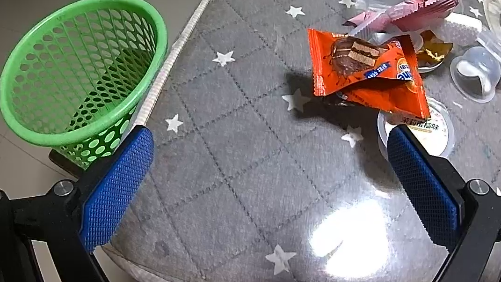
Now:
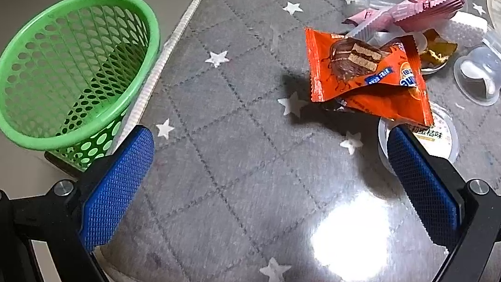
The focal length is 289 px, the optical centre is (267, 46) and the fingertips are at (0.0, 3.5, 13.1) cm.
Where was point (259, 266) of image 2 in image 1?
[265, 253]
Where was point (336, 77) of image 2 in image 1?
[337, 73]
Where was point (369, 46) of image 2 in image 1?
[368, 43]
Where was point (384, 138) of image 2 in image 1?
[383, 132]
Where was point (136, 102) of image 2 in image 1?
[146, 99]
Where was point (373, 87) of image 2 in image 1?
[371, 81]
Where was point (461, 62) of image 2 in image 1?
[458, 61]
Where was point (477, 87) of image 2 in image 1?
[473, 85]
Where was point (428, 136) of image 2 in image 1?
[425, 128]
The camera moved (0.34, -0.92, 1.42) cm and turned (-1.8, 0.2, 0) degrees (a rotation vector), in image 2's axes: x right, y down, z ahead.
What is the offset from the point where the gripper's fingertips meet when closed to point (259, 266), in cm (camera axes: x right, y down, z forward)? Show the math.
In image 1: (265, 253)
Lens distortion: too large to triangulate
Depth ≈ 15.0 cm
Right of the camera ≈ -0.6 cm
Down from the camera ≈ 14.5 cm
Offset = (right, down, depth) − fingertips = (-0.6, 14.5, 15.0) − (0.0, 3.5, 13.1) = (-0.6, 11.0, 1.9) cm
Between the fingers? no
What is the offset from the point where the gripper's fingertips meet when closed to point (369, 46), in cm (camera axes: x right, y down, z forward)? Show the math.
In image 1: (368, 43)
Lens distortion: small
Without the rotation = (368, 43) rotated by (1.8, -0.2, 0) degrees = (367, 34)
Disparity in y = 34 − 46 = -12 px
Pixels from centre = 34 − 46 = -12 px
Depth = (focal length × move down − pixels from centre × move ahead) ÷ disparity = (289 × (-0.92) − (-12) × 1.42) ÷ (-12) = (-265.88 − (-17.04)) ÷ (-12) = -248.84 ÷ (-12) = 20.7 cm
Right of the camera ≈ 7.7 cm
Down from the camera ≈ 0.0 cm
Offset = (right, down, depth) − fingertips = (7.7, 0.0, 20.7) − (0.0, 3.5, 13.1) = (7.7, -3.5, 7.6) cm
Between the fingers? no
